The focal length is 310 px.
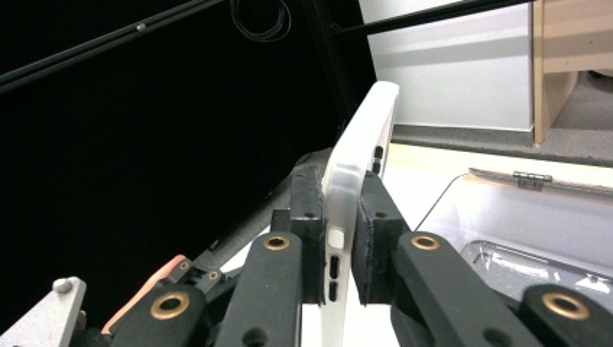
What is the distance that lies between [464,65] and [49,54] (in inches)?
58.98

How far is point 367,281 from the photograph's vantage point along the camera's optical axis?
8.3 cm

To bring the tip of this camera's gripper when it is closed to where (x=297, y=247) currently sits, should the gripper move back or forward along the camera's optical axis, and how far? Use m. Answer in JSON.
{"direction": "back", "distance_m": 0.041}

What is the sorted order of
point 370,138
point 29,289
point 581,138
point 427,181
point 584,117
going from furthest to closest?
point 584,117
point 581,138
point 29,289
point 427,181
point 370,138

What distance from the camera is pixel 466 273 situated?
60 mm

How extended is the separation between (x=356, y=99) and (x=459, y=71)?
1.543ft

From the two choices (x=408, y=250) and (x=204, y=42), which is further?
(x=204, y=42)

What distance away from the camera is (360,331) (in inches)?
12.99

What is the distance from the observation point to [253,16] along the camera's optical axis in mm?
1255

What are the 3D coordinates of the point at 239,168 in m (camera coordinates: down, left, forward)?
(-0.025, 0.284, 1.361)

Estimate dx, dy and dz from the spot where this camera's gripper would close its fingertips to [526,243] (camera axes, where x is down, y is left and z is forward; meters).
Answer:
(0.067, -0.232, 0.226)

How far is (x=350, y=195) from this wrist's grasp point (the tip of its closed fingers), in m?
0.022

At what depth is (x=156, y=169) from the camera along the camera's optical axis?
1.132 meters

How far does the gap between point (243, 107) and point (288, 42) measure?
0.354 meters

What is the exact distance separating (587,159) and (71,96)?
1773mm

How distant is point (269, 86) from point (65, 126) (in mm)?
749

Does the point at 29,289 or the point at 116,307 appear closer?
the point at 29,289

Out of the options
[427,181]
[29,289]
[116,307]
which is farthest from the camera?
[116,307]

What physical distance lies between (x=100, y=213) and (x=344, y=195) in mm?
1184

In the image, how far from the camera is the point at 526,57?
1183mm

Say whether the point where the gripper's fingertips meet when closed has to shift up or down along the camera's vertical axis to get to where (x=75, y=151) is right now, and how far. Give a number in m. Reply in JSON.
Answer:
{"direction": "up", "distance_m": 0.079}

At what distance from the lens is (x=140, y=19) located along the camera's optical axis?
39.50 inches

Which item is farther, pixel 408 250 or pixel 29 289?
pixel 29 289

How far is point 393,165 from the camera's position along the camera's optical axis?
0.583 metres

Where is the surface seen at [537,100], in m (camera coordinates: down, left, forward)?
(-0.297, -0.935, 1.253)

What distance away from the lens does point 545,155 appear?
4.111 feet

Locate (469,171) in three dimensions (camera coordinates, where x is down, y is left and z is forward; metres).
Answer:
(-0.003, -0.173, 0.330)
